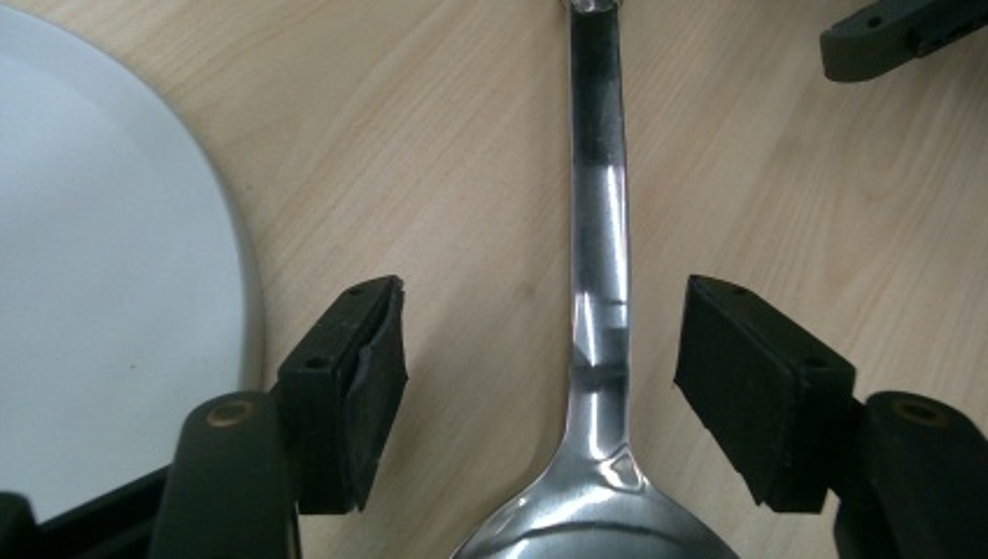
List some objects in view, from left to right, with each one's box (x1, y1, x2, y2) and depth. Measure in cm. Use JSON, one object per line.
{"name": "white plate", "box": [0, 7, 263, 519], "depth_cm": 12.3}
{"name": "metal ladle", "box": [452, 0, 736, 559], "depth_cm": 12.6}

